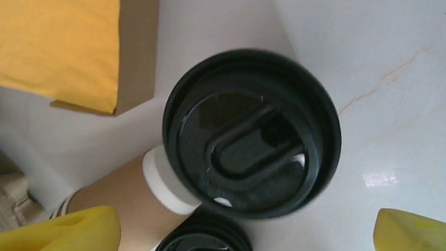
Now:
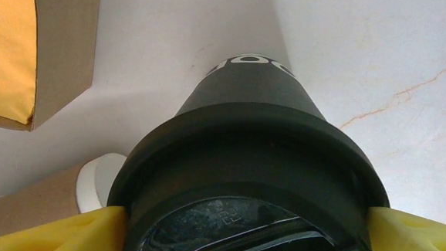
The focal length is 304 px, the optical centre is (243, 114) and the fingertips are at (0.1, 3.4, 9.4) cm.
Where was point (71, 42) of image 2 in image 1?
[139, 62]
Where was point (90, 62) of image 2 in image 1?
[152, 77]
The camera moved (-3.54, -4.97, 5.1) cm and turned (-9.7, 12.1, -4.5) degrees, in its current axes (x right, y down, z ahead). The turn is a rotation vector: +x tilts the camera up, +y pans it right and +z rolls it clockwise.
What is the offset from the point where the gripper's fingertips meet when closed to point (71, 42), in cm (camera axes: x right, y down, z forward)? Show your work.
Same point in image 1: (139, 62)
Lens distortion: small
With the camera's turn undone = (139, 62) rotated by (9.7, -12.1, 4.5) degrees = (60, -14)
Parallax in y = -14 − 42 = -56 px
Pixels from centre = -14 − 114 = -128 px
Depth = (focal length × move down − pixels from centre × move ahead) / parallax = (304 × (-4.97) − (-128) × 5.1) / (-56) = (-1510.88 − (-652.8)) / (-56) = -858.08 / (-56) = 15.3 cm
Right of the camera = (x − centre x) × depth / focal length = (71 − 243) × 15.3 / 304 = -8.7 cm
Down from the camera = (y − centre y) × depth / focal length = (42 − 114) × 15.3 / 304 = -3.6 cm
From the fingertips = (right, down, depth) − fingertips = (-8.7, -3.6, 15.3) − (0.1, 3.4, 9.4) = (-8.8, -7.0, 5.9) cm
Would the fingertips close on that exact spot? no
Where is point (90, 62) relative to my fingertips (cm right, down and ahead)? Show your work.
Same point in image 1: (152, 77)
Lens distortion: small
With the camera's turn undone = (152, 77) rotated by (9.7, -12.1, 4.5) degrees = (76, 6)
Parallax in y = 6 − 62 = -56 px
Pixels from centre = 6 − 114 = -108 px
Depth = (focal length × move down − pixels from centre × move ahead) / parallax = (304 × (-4.97) − (-108) × 5.1) / (-56) = (-1510.88 − (-550.8)) / (-56) = -960.08 / (-56) = 17.1 cm
Right of the camera = (x − centre x) × depth / focal length = (90 − 243) × 17.1 / 304 = -8.6 cm
Down from the camera = (y − centre y) × depth / focal length = (62 − 114) × 17.1 / 304 = -2.9 cm
From the fingertips = (right, down, depth) − fingertips = (-8.6, -2.9, 17.1) − (0.1, 3.4, 9.4) = (-8.7, -6.3, 7.7) cm
Would the fingertips close on that exact spot? no
